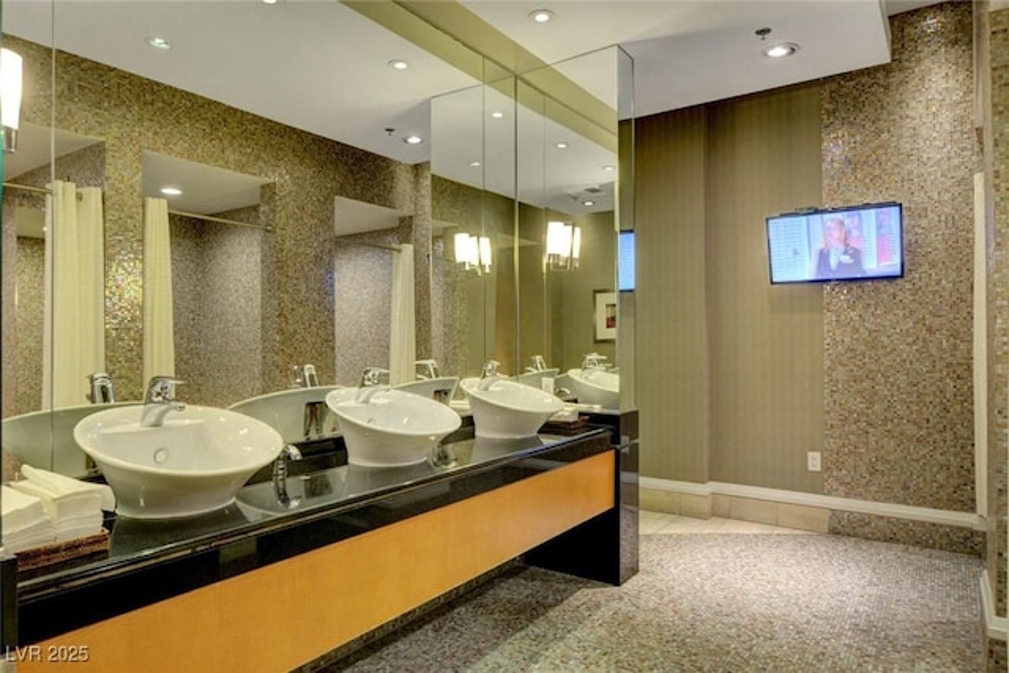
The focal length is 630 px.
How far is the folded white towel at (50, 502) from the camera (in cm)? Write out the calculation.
Endpoints: (9, 486), (101, 496)
True size ≈ 19.7 cm
Apparent size = sqrt((101 - 9)^2 + (496 - 486)^2) = 93 px
Distance = focal length * true size / apparent size = 630 * 19.7 / 93 = 133.5 cm
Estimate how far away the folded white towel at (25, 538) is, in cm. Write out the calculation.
Endpoints: (2, 544), (54, 530)
True size ≈ 10.8 cm
Apparent size = sqrt((54 - 2)^2 + (544 - 530)^2) = 54 px
Distance = focal length * true size / apparent size = 630 * 10.8 / 54 = 126.0 cm
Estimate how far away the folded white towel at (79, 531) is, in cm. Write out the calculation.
Endpoints: (53, 533), (104, 528)
True size ≈ 10.8 cm
Apparent size = sqrt((104 - 53)^2 + (533 - 528)^2) = 51 px
Distance = focal length * true size / apparent size = 630 * 10.8 / 51 = 133.4 cm
